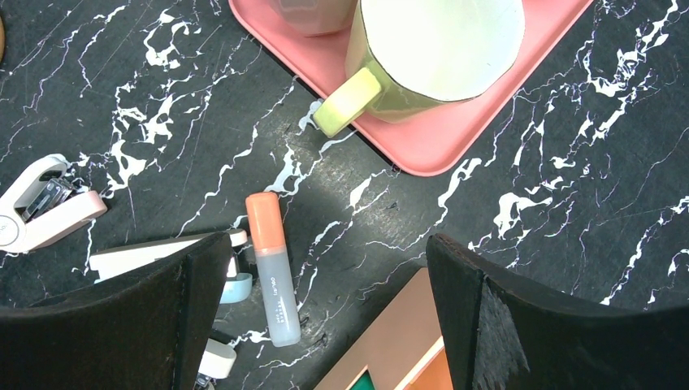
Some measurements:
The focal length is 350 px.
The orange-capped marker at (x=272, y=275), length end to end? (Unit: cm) Around 11.7 cm long.
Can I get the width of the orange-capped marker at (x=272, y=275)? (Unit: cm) About 2.4 cm.
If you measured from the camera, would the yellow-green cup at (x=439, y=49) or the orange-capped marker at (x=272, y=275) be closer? The yellow-green cup is closest.
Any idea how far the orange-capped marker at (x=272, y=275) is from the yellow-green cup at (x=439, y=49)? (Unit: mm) roughly 187 mm
